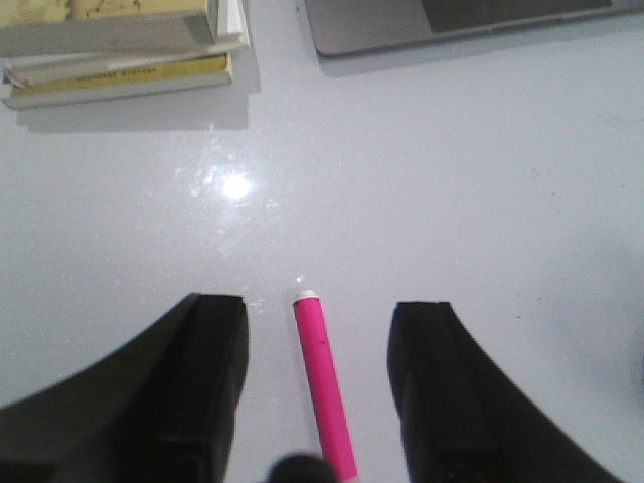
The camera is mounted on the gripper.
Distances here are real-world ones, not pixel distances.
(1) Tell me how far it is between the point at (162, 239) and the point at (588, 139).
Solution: 28.2 cm
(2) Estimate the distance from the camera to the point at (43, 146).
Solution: 33.3 cm
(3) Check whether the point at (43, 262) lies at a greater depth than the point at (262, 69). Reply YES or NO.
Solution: NO
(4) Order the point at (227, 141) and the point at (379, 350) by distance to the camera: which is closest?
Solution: The point at (379, 350)
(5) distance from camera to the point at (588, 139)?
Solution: 32.7 cm
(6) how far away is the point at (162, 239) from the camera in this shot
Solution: 30.5 cm
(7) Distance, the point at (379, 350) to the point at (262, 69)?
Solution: 21.0 cm
